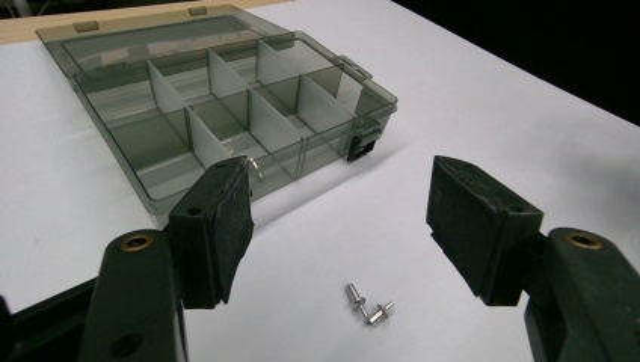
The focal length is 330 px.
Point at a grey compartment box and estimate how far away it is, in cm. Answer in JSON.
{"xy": [207, 86], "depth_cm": 28.6}
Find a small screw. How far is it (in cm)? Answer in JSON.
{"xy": [358, 300], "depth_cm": 18.2}
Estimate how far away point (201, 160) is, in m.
0.231
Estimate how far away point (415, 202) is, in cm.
24.8
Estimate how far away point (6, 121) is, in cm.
23.1
